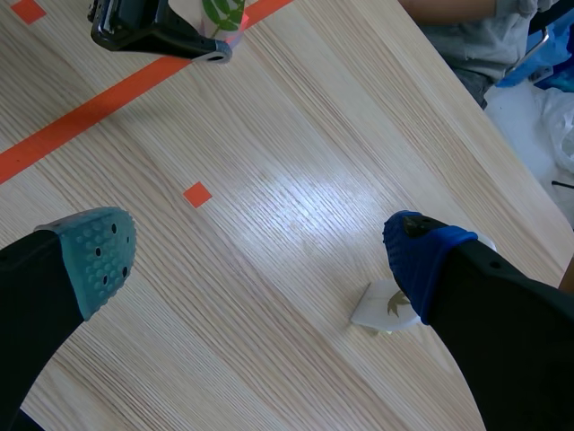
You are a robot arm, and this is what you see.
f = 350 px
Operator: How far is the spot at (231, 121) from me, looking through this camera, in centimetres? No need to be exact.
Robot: Roughly 36 centimetres.
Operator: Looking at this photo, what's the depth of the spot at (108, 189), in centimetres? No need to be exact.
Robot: Somewhere near 31 centimetres.
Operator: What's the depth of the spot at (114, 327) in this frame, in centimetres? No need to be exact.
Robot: 29 centimetres or so.
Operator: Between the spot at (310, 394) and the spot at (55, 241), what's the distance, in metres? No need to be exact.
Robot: They're about 0.32 metres apart.
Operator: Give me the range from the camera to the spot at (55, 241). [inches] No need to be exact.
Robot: Its depth is about 3 inches.
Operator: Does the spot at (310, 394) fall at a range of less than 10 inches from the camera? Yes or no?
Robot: no
